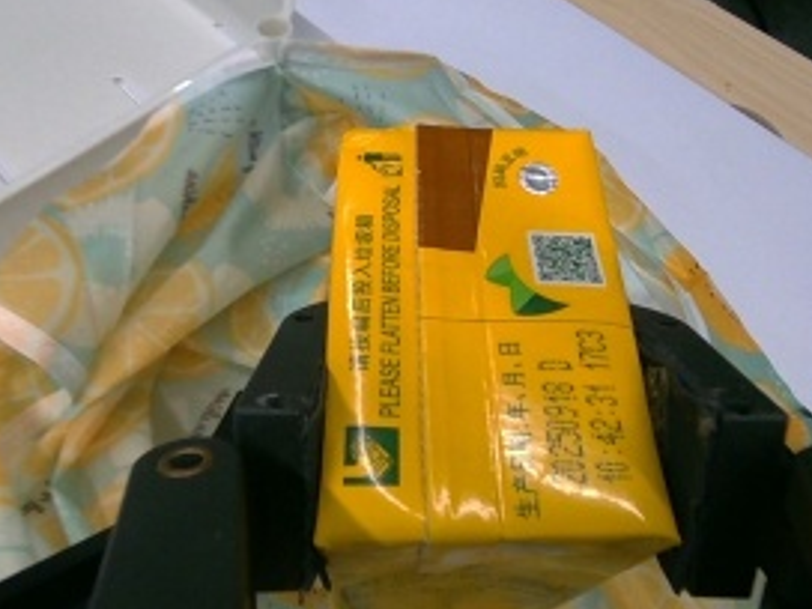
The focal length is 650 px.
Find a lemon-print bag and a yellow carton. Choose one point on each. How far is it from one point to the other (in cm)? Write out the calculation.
Lemon-print bag: pixel (91, 362), depth ~ 17.8 cm
Yellow carton: pixel (491, 503), depth ~ 7.2 cm
Offset across the image ~ 9.7 cm
Depth offset = 17.8 - 7.2 = 10.6 cm
Straight-line distance = sqrt(offset across the image**2 + depth offset**2) = sqrt(9.7**2 + 10.6**2) = 14.4 cm
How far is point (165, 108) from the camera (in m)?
0.198
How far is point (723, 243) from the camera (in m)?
0.270
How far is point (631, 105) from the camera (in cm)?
30.5
